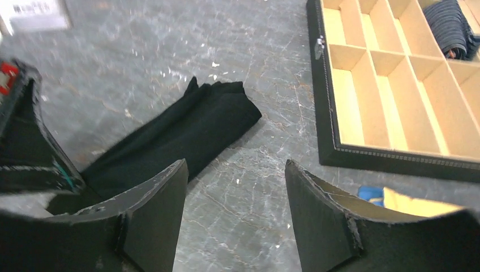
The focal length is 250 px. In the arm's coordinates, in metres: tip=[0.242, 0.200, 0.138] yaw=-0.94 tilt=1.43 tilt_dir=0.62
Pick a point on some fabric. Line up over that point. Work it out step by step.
Fabric: pixel (457, 41)
Spot straight below the gripper: (224, 214)
Gap right in the picture ≈ 0.327 m
Gap up in the picture ≈ 0.239 m
Picture right, in the arm's axes = (cos(yaw), sin(yaw)) = (cos(-0.94), sin(-0.94)) = (0.590, -0.808)
Picture up, in the arm's axes = (-sin(yaw), cos(yaw)) = (0.808, 0.590)
Move = gap right · picture right + gap up · picture up = 0.327 · (0.590, -0.808) + 0.239 · (0.808, 0.590) = (0.386, -0.123) m
New position = tip + move = (0.242, 0.200) + (0.386, -0.123) = (0.628, 0.077) m
Distance to move = √(0.386² + (-0.123)²) = 0.405 m
Lined up to begin with (within 0.02 m)? 0.405 ≥ 0.02, so no
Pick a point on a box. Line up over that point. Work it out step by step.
Box: pixel (397, 94)
Spot straight below the gripper: (224, 214)
Gap right in the picture ≈ 0.241 m
Gap up in the picture ≈ 0.169 m
Picture right, in the arm's axes = (cos(yaw), sin(yaw)) = (cos(-0.94), sin(-0.94)) = (0.590, -0.808)
Picture up, in the arm's axes = (-sin(yaw), cos(yaw)) = (0.808, 0.590)
Move = gap right · picture right + gap up · picture up = 0.241 · (0.590, -0.808) + 0.169 · (0.808, 0.590) = (0.279, -0.095) m
New position = tip + move = (0.242, 0.200) + (0.279, -0.095) = (0.521, 0.105) m
Distance to move = √(0.279² + (-0.095)²) = 0.295 m
Lined up to begin with (within 0.02 m)? 0.295 ≥ 0.02, so no
